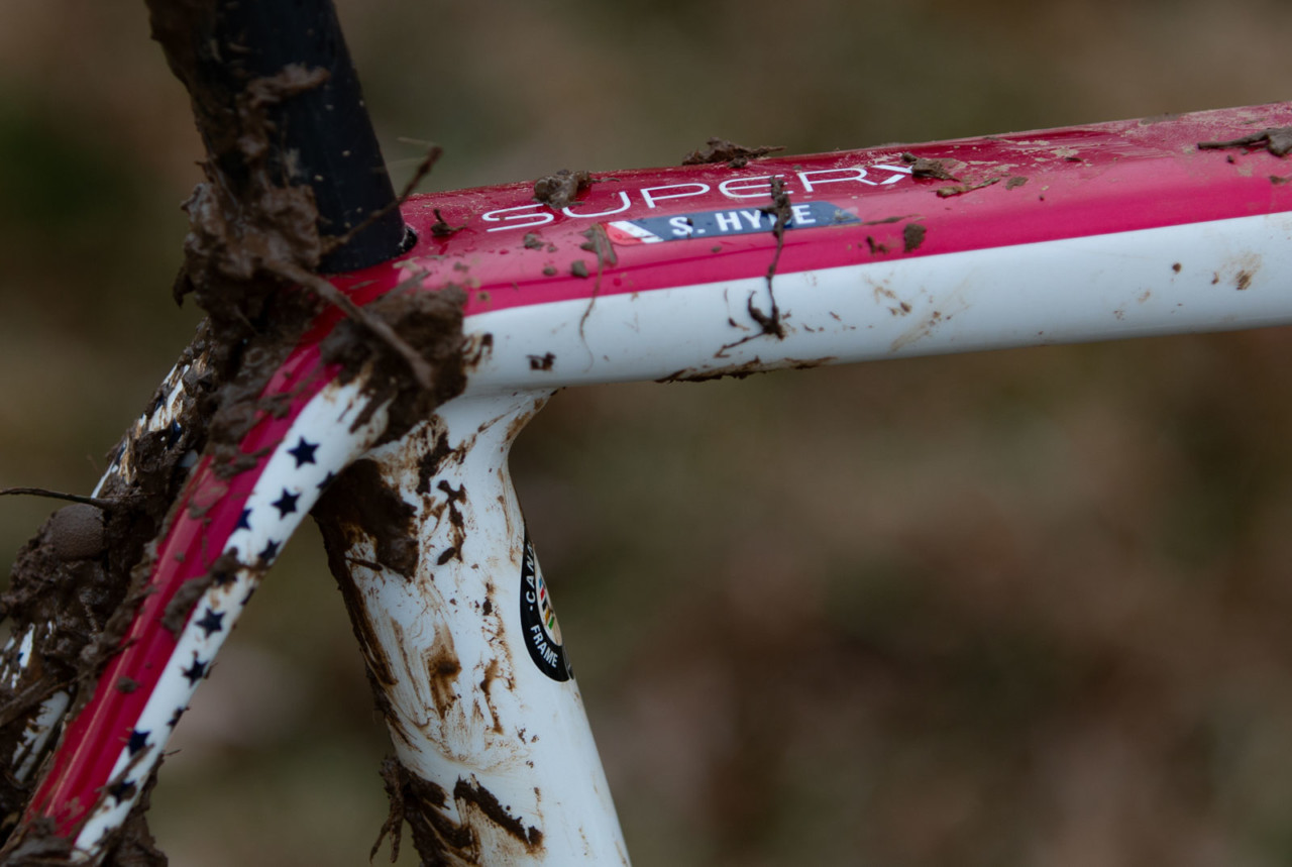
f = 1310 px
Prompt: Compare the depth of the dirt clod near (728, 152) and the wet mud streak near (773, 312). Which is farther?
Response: dirt clod

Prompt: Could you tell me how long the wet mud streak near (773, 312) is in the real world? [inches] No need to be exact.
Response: 1

